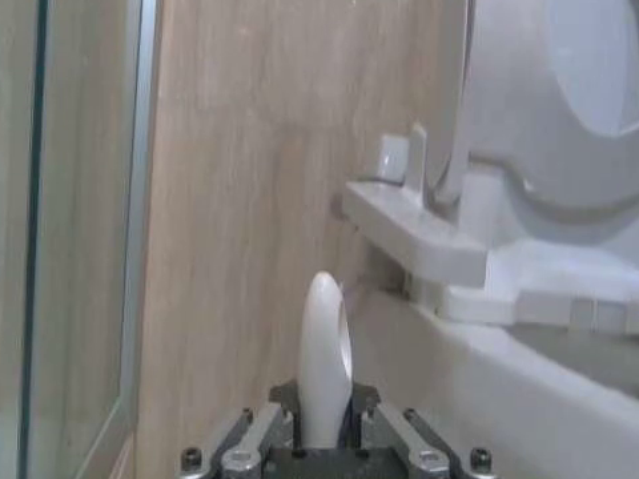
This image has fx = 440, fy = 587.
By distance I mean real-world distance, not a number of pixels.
What's the straight distance from the spot at pixel [563, 297] over to the spot at pixel [602, 244]?
11.7 centimeters.
How far away from the viewer does the spot at pixel [187, 28] sit?
80.7 centimeters.
Is the distance from the camera to the spot at pixel [132, 477] smaller than the distance from the camera to the spot at pixel [563, 297]? True or false?
False.
The spot at pixel [11, 429] from the spot at pixel [187, 28], distance?
59.2 centimeters.
